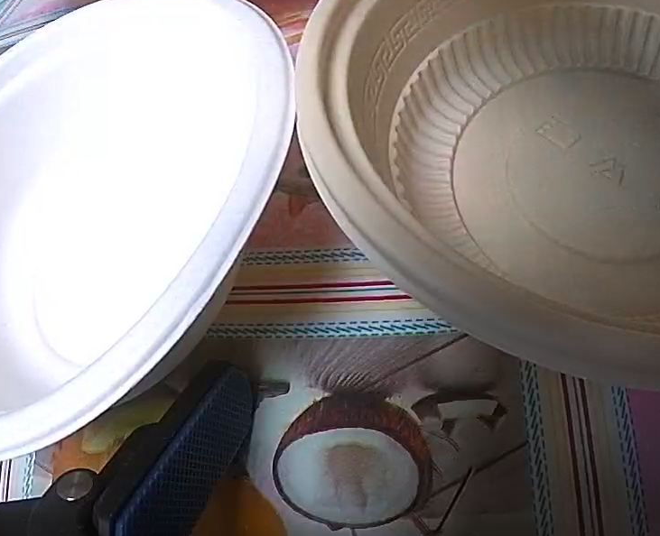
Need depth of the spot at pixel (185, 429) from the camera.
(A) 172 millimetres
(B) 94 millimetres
(B)
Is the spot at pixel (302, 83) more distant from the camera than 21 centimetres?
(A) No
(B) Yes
(A)
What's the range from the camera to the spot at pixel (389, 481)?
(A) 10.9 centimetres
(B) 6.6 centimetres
(A)
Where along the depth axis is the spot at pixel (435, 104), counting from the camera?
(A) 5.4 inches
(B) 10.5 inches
(A)
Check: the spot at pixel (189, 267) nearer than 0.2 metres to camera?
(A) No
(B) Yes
(B)
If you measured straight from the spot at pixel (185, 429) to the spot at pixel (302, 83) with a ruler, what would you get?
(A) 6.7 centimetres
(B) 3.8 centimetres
(A)
